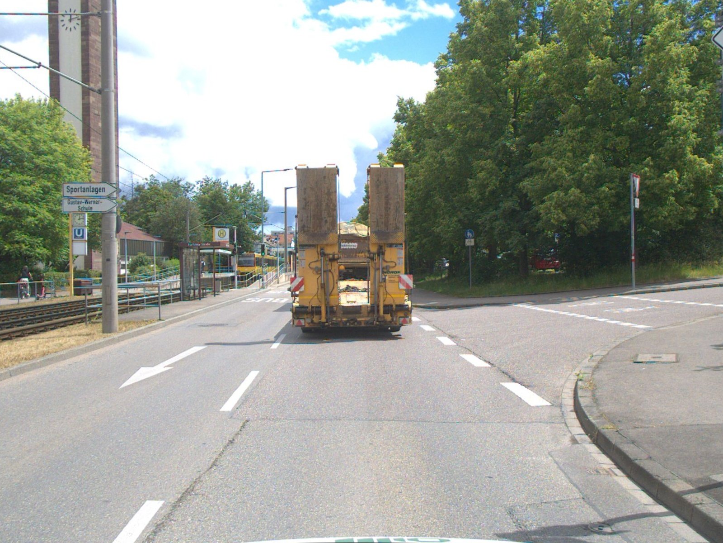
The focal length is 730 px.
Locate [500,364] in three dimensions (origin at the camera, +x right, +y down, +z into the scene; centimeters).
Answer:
(219, 138, 1150)

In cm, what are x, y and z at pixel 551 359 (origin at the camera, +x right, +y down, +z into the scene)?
(297, 130, 1144)

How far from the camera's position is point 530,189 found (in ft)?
92.4

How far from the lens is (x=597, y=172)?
87.7ft

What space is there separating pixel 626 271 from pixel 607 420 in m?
23.7

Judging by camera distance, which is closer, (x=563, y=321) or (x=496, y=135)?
(x=563, y=321)

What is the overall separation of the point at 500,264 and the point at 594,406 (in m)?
35.0

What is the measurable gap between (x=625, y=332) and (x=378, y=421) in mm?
8045

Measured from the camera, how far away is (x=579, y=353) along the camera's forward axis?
11777mm

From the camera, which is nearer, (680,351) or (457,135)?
(680,351)

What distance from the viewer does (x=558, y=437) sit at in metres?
6.71

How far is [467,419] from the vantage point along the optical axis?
7.47 meters

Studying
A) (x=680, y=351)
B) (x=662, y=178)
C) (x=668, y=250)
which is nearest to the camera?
(x=680, y=351)

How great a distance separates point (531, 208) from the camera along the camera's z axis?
3311cm

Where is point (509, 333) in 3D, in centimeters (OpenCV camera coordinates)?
(313, 125, 1550)

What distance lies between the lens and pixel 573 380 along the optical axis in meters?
9.68

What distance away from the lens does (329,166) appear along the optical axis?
579 inches

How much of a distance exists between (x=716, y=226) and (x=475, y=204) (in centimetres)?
1012

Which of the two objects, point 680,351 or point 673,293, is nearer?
point 680,351

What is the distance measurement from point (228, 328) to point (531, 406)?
11.6 metres

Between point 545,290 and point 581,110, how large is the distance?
22.3 ft

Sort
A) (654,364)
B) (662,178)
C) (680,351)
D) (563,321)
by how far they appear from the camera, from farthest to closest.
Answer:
(662,178) > (563,321) > (680,351) > (654,364)

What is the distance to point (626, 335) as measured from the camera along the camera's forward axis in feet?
44.3
